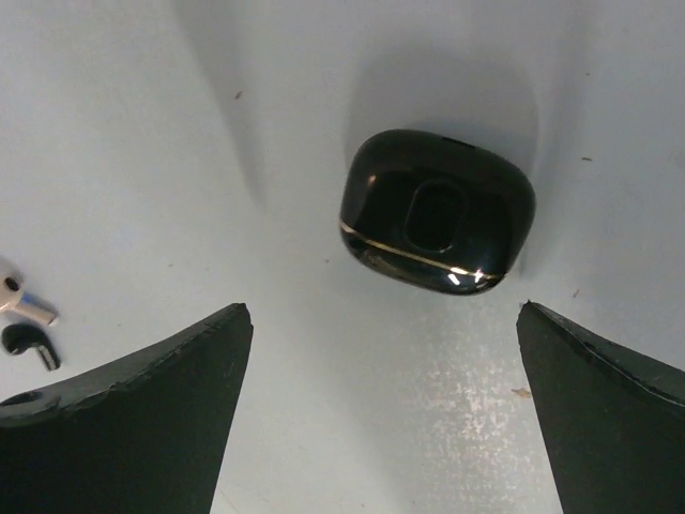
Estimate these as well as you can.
The point at (450, 366) — depth?
0.181 m

Which is more close to camera, the point at (465, 382) or the point at (569, 244)?
the point at (569, 244)

Work out how far the point at (11, 57) is from the camera's viewpoint.
0.158 m

Which lies at a shorter distance from the camera: the point at (447, 62) or the point at (344, 452)?
the point at (447, 62)

